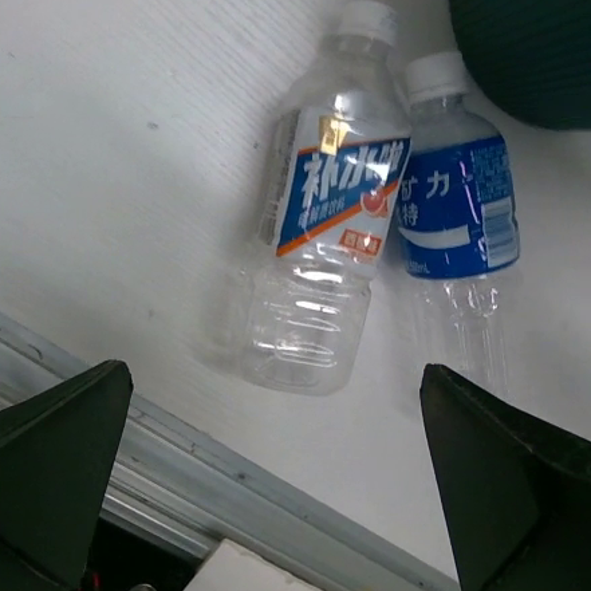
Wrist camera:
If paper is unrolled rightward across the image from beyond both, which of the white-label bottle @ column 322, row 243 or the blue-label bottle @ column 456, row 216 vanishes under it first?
The white-label bottle.
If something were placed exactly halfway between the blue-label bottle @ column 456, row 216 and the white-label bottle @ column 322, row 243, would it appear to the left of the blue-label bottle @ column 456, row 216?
Yes.
